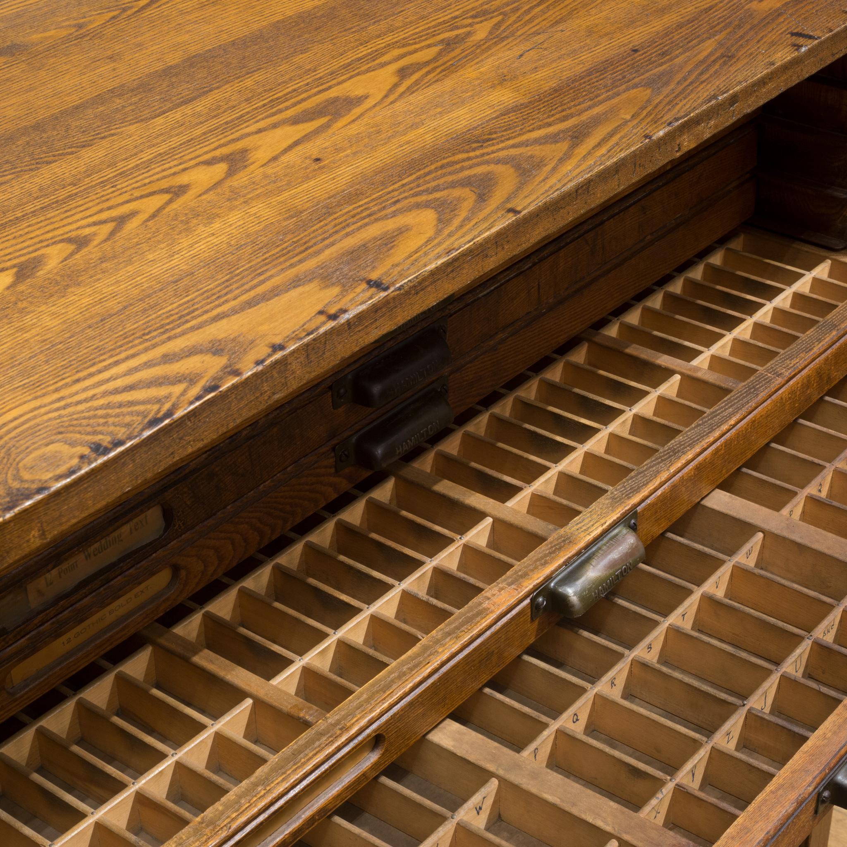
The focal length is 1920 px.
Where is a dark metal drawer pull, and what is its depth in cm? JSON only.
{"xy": [395, 370], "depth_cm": 117.0}
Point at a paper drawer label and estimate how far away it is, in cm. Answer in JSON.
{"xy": [90, 627], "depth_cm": 106.9}
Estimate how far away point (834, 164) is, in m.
1.432
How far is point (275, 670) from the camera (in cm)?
109.9
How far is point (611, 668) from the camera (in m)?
1.094
